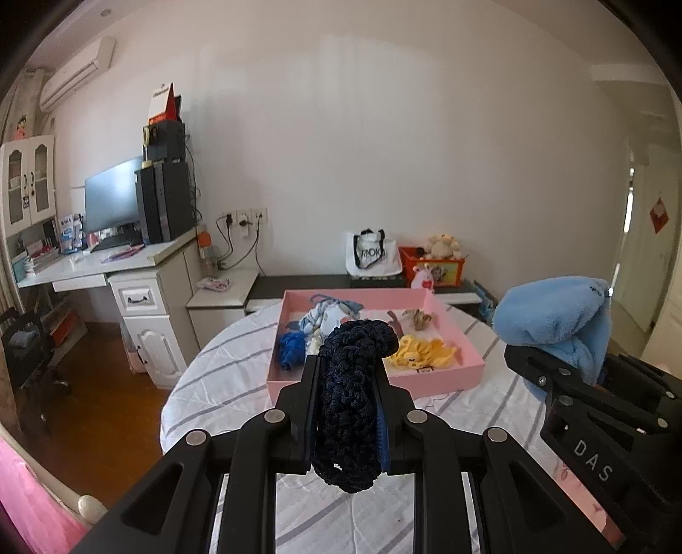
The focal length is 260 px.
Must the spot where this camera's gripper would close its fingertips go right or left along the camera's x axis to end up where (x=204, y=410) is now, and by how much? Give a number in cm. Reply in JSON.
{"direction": "left", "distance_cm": 20.7}

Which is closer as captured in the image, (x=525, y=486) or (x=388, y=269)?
(x=525, y=486)

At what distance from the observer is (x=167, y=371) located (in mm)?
1330

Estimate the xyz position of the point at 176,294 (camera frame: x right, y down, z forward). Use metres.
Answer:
(-0.832, -0.024, 1.204)

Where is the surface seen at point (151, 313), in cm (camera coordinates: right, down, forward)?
(-95.8, 7.3, 114.1)

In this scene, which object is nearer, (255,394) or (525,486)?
(525,486)

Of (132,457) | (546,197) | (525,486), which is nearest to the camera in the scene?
(525,486)

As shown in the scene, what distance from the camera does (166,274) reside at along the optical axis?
3.621ft

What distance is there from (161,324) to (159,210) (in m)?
0.593

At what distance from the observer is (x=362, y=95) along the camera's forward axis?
1.206 m

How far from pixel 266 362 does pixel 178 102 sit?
1539 millimetres

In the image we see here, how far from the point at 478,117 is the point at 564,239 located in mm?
1269

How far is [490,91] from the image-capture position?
1155 millimetres

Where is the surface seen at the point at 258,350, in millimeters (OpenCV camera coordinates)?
(-155, 95, 490)

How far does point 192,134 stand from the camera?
1222mm

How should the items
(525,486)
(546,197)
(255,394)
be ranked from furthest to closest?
(546,197), (255,394), (525,486)

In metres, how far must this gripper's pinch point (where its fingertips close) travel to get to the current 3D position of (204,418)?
0.324

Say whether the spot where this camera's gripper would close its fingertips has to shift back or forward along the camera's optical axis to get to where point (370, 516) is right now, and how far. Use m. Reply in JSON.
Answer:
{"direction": "forward", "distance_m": 0.100}

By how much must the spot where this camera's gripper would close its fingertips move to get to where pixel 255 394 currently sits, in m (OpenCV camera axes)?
(-0.133, 0.115, 0.264)

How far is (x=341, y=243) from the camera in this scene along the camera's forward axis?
5.366 feet

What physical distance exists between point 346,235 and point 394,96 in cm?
89.6

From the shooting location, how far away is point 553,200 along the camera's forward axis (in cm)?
151.0

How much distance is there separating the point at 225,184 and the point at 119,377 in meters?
1.490

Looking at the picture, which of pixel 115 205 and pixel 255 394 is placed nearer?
pixel 255 394

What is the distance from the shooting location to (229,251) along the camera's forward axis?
5.251ft

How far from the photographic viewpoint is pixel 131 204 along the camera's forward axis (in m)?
1.249

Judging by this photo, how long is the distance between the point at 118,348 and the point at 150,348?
782 mm
